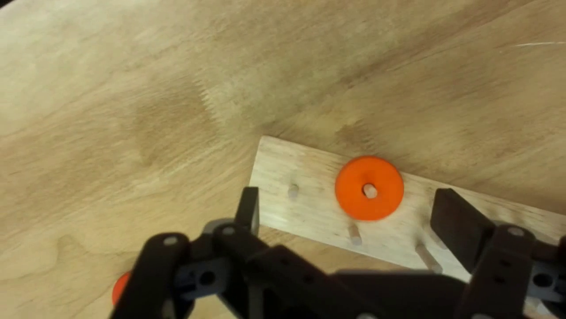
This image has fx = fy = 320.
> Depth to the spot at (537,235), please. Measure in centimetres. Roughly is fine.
I'd say 19 centimetres.
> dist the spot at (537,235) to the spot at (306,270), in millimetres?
Approximately 177 millimetres.
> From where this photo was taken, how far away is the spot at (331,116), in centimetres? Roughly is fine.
Roughly 20 centimetres from the viewpoint.
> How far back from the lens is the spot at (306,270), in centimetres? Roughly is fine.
Somewhere near 9 centimetres.
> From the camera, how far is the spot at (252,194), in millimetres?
About 145 millimetres from the camera.
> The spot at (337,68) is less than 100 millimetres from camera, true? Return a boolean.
false
